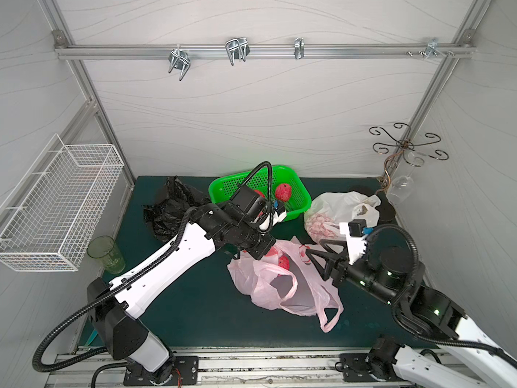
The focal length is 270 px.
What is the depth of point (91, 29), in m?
0.81
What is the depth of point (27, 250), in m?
0.64
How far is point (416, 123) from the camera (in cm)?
102.9
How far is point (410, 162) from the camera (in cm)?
82.4
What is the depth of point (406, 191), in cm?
89.5
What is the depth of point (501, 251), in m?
0.70
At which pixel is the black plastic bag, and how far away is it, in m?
(175, 202), 0.976 m
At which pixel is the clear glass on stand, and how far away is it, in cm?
(402, 185), 89.2 cm
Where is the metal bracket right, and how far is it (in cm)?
(432, 46), 78.3 cm
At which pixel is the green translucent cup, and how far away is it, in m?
(101, 247), 0.858 m
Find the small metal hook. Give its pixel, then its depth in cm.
(299, 50), 80.2 cm
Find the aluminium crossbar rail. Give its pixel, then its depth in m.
(62, 51), 0.790 m
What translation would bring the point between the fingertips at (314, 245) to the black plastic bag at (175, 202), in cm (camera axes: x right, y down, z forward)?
-42.7, -10.6, 32.6
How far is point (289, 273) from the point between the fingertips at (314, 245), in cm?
9.1
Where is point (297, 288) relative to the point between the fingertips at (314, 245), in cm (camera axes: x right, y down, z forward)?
-4.9, 9.1, -4.6
